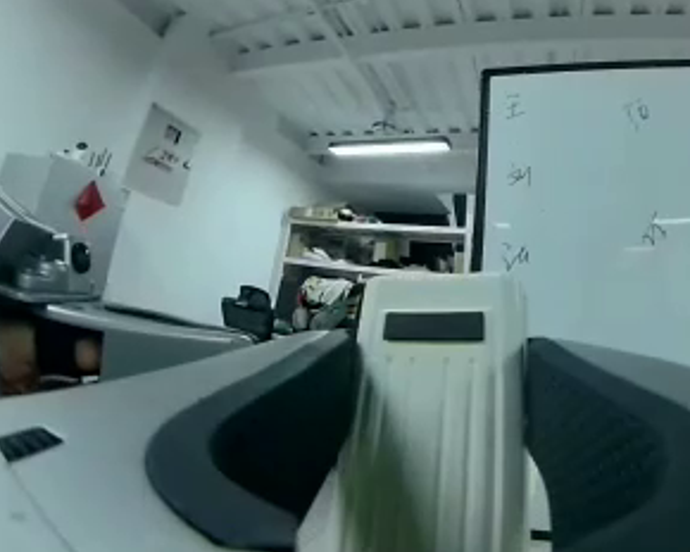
<question>Tell me the distance from the viewpoint to the spot at pixel (510, 32). (in m) A rough figure will do. Digits only.</question>
<answer>1.6</answer>
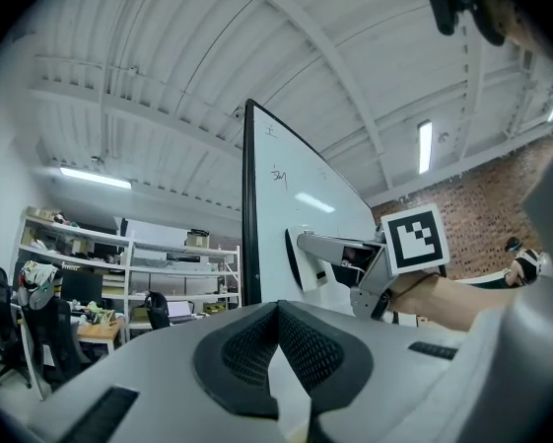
<question>Tell me the distance from the viewpoint to the spot at pixel (288, 128). (in m) A rough figure will do. Digits only.</question>
<answer>0.5</answer>
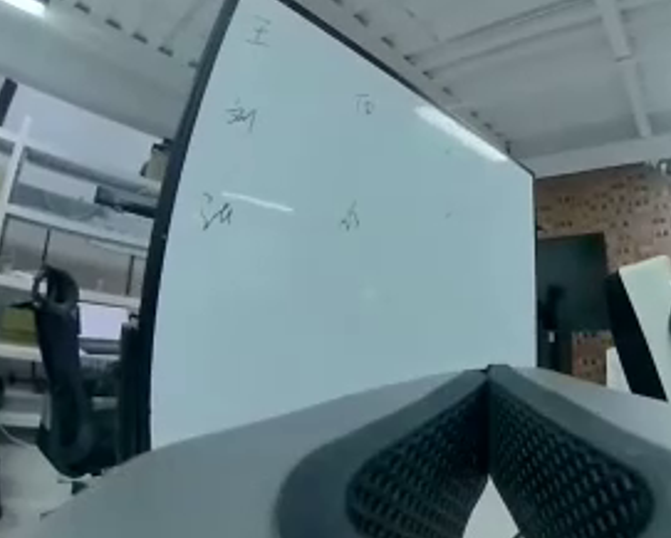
<question>Tell me the distance from the viewpoint to the spot at pixel (647, 16). (in m) A rough figure will do. Digits only.</question>
<answer>1.3</answer>
